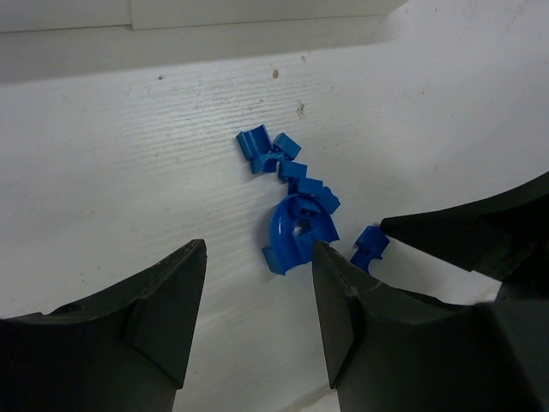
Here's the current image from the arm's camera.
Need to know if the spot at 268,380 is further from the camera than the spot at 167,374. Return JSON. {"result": true}
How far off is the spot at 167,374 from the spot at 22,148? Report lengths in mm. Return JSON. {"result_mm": 133}
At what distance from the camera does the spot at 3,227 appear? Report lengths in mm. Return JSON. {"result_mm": 154}
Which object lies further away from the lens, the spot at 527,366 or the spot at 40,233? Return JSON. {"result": "spot at 40,233"}
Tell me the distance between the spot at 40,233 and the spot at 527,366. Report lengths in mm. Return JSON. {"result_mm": 188}
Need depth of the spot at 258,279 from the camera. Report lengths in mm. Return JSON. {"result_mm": 200}
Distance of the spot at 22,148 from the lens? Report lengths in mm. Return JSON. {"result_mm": 158}
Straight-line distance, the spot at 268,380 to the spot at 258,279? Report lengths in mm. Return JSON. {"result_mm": 61}
